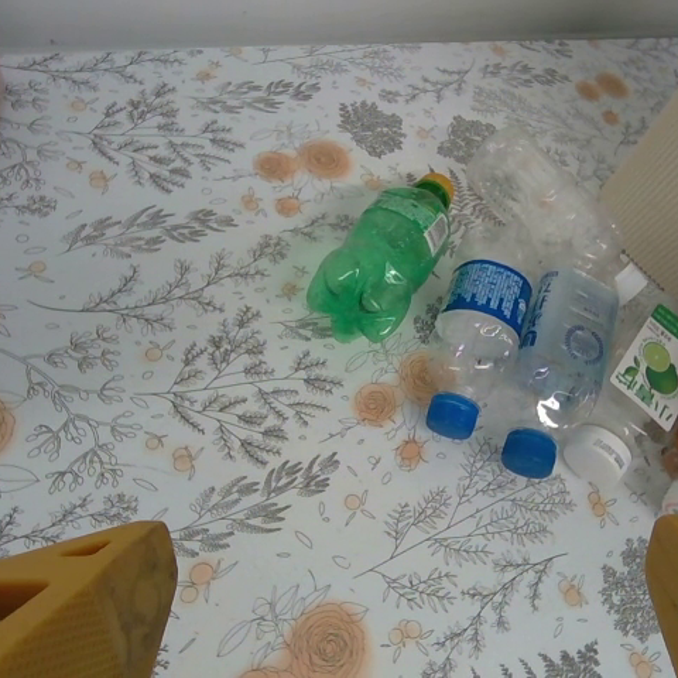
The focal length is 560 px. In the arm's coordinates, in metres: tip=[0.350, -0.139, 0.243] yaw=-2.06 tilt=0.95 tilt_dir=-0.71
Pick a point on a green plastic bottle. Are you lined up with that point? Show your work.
Green plastic bottle: at (366, 281)
Where the gripper would land if lowered vertically: (284, 600)
Gap right in the picture ~ 0.028 m
Gap up in the picture ~ 0.167 m
Picture right, in the arm's axes = (cos(yaw), sin(yaw)) = (cos(-2.06), sin(-2.06)) = (-0.470, -0.883)
Picture up, in the arm's axes = (-sin(yaw), cos(yaw)) = (0.883, -0.470)
Move = gap right * picture right + gap up * picture up = 0.028 * (-0.470, -0.883) + 0.167 * (0.883, -0.470) = (0.134, -0.103) m
Target = tip + move = (0.350, -0.139) + (0.134, -0.103) = (0.484, -0.242) m
Distance to move = sqrt(0.134**2 + (-0.103)**2) = 0.169 m
Lined up (within 0.02 m)? 0.169 >= 0.02, so no
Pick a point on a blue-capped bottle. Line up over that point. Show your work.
Blue-capped bottle: at (476, 339)
Where the gripper would land if lowered vertically: (284, 600)
Gap right in the picture ~ 0.104 m
Gap up in the picture ~ 0.148 m
Picture right, in the arm's axes = (cos(yaw), sin(yaw)) = (cos(-2.06), sin(-2.06)) = (-0.470, -0.883)
Picture up, in the arm's axes = (-sin(yaw), cos(yaw)) = (0.883, -0.470)
Move = gap right * picture right + gap up * picture up = 0.104 * (-0.470, -0.883) + 0.148 * (0.883, -0.470) = (0.082, -0.161) m
Target = tip + move = (0.350, -0.139) + (0.082, -0.161) = (0.432, -0.300) m
Distance to move = sqrt(0.082**2 + (-0.161)**2) = 0.181 m
Lined up to begin with (within 0.02 m)? 0.181 >= 0.02, so no
